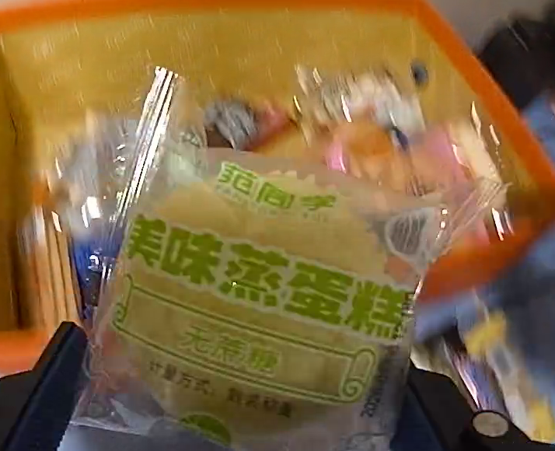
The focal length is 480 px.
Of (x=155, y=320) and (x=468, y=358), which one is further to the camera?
(x=468, y=358)

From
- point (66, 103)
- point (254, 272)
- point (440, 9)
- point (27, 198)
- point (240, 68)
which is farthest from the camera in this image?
point (440, 9)

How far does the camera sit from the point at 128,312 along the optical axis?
8.9 centimetres

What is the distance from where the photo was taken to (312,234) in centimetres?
8.9

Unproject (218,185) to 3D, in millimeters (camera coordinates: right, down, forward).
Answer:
(-11, -8, 89)

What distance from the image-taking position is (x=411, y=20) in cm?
37.1

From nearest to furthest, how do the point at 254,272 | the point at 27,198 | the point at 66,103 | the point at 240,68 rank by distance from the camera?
the point at 254,272 → the point at 27,198 → the point at 66,103 → the point at 240,68

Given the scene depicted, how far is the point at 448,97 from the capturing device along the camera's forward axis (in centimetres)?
36.5

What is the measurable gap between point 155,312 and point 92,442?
191 mm

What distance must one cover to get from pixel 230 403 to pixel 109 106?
310 millimetres

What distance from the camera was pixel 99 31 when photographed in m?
0.284

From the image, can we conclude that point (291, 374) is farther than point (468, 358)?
No

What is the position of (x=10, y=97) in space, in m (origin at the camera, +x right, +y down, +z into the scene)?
(-0.185, -0.090, 0.287)

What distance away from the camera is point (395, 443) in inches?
3.67

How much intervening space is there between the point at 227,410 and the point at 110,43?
0.284m

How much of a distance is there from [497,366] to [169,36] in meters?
0.336

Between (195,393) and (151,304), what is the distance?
1.9cm

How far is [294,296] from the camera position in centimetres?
8.7

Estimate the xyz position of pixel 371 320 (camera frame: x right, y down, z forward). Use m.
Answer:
(0.018, 0.018, 0.089)

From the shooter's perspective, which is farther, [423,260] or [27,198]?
[27,198]

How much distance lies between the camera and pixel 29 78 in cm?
29.0

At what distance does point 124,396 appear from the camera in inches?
3.72

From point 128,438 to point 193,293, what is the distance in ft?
0.638
